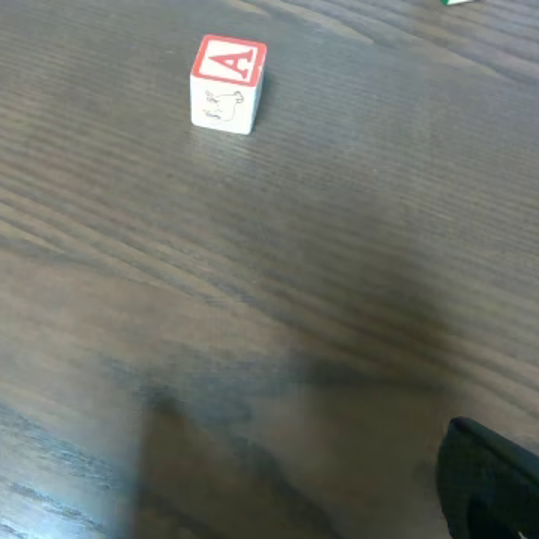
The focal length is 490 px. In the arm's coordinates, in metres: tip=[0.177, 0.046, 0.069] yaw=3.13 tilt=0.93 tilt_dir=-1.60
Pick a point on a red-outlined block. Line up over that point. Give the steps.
Red-outlined block: pixel (229, 62)
Spot straight below the gripper: (202, 477)
Offset right in the picture ≈ 0.009 m
Offset up in the picture ≈ 0.172 m
Picture right, in the arm's axes = (cos(yaw), sin(yaw)) = (cos(3.13), sin(3.13)) = (-1.000, 0.012)
Picture up, in the arm's axes = (-sin(yaw), cos(yaw)) = (-0.012, -1.000)
Move = offset right · picture right + offset up · picture up = 0.009 · (-1.000, 0.012) + 0.172 · (-0.012, -1.000) = (-0.011, -0.172) m
Goal = tip + move = (0.177, 0.046) + (-0.011, -0.172) = (0.166, -0.126) m
Length of the move = √((-0.011)² + (-0.172)²) = 0.172 m
Already lined up (within 0.02 m)? 0.172 ≥ 0.02, so no
